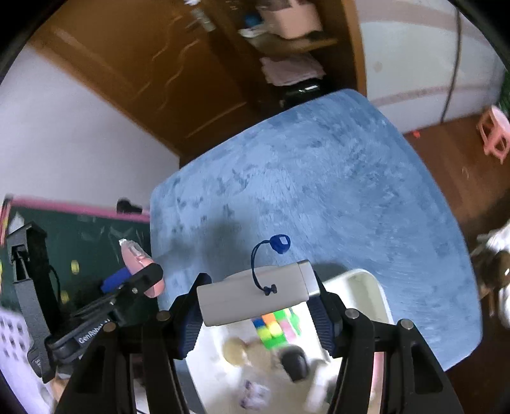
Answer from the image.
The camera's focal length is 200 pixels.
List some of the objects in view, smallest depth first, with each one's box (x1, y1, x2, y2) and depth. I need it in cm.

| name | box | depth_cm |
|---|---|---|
| colorful puzzle cube | [251, 308, 301, 349] | 25.3 |
| black plastic object | [280, 346, 310, 382] | 25.5 |
| beige round object | [246, 342, 272, 372] | 27.5 |
| beige round object | [222, 337, 247, 367] | 30.2 |
| black plastic object | [116, 198, 143, 214] | 57.1 |
| pink cloth | [260, 54, 325, 86] | 73.6 |
| black plastic object | [277, 78, 334, 110] | 84.1 |

